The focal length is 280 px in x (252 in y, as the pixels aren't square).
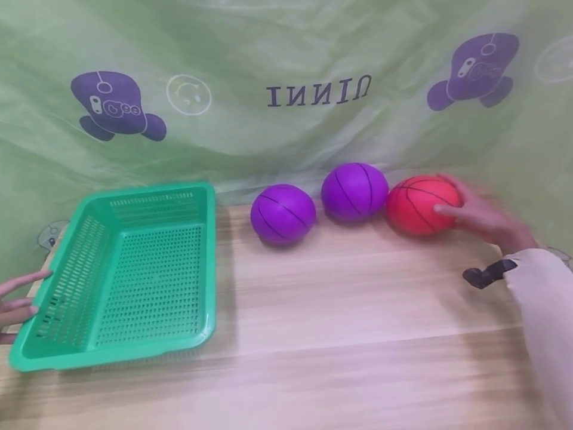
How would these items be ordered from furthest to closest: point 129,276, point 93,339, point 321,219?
1. point 321,219
2. point 129,276
3. point 93,339

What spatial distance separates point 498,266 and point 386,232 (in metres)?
0.212

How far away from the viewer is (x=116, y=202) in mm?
552

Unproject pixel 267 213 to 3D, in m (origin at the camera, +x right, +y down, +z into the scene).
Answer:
(-0.035, -0.002, 0.506)

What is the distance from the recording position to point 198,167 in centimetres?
57.4

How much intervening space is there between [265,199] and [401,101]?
33.0 centimetres

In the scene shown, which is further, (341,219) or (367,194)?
(341,219)

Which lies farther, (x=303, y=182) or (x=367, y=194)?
(x=303, y=182)

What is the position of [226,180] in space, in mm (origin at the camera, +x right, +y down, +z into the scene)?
(-135, -85, 618)

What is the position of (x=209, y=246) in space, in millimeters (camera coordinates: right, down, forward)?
(-129, 58, 459)

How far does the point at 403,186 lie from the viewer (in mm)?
545

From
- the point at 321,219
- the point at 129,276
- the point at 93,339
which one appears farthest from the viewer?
the point at 321,219

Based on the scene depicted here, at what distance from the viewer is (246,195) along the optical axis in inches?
26.26

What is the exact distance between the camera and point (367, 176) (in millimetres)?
537

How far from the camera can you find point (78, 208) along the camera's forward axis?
1.669 feet

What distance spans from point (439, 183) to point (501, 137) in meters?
0.189

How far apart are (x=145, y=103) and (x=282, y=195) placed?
0.954 ft

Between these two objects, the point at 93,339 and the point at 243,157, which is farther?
the point at 243,157

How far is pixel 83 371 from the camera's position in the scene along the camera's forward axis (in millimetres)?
415

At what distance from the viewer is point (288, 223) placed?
1.668ft

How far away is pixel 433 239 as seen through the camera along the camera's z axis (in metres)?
0.576

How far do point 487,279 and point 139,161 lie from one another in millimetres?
637

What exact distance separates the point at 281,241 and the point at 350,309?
17.6 centimetres
